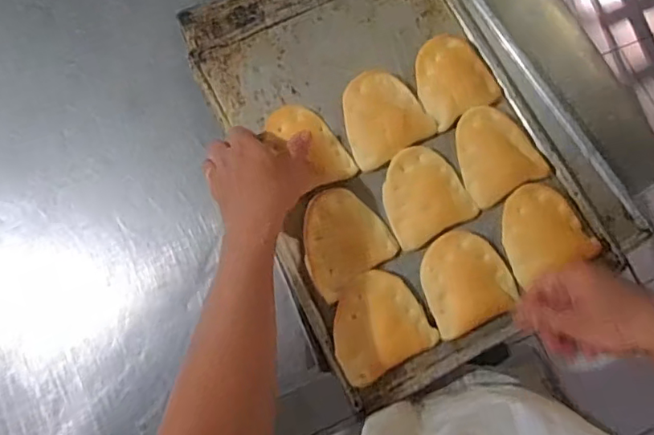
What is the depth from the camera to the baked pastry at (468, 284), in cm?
57.8
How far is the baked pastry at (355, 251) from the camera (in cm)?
58.9
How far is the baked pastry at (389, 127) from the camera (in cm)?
63.1
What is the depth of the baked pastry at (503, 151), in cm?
61.4
